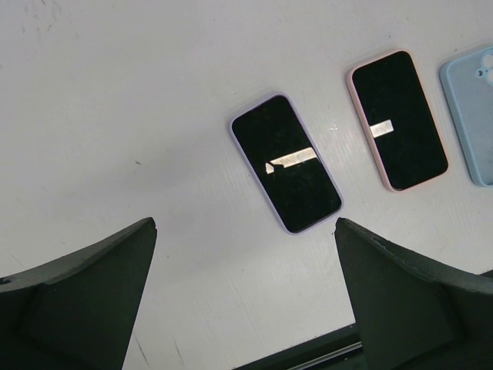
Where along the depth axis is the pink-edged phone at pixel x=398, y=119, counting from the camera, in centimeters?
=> Approx. 33.2 cm.
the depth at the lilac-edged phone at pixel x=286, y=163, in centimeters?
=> Approx. 33.5 cm.
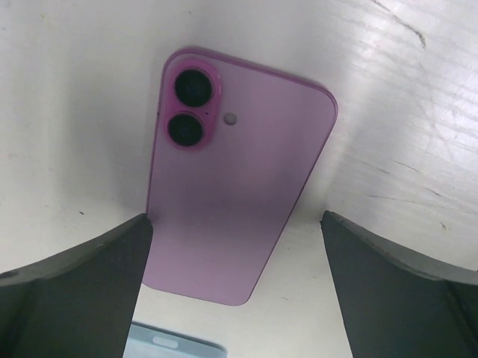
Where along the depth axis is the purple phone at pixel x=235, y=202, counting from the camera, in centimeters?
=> Approx. 14.3 cm.
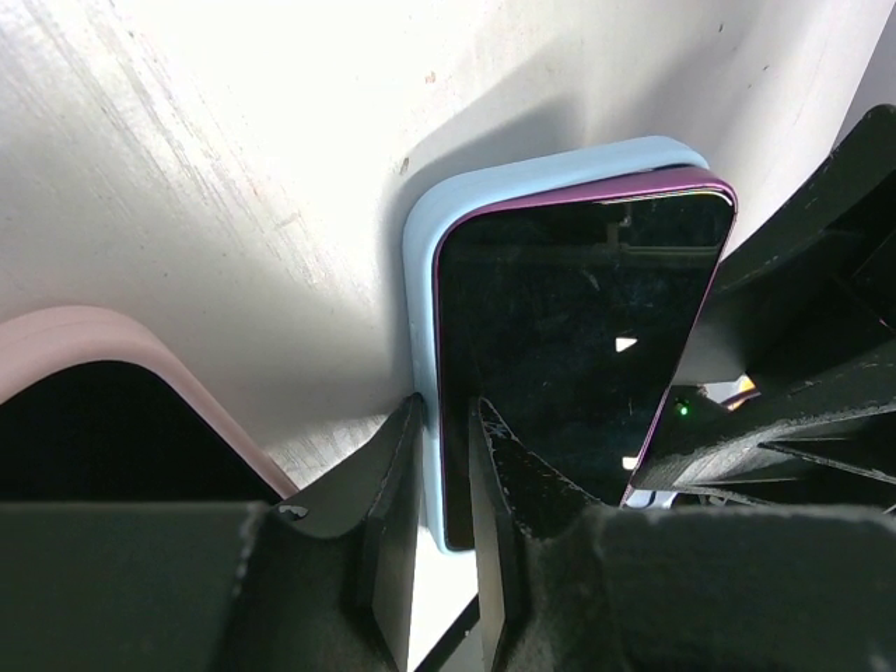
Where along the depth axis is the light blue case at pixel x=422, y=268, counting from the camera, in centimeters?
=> Approx. 11.4 cm.
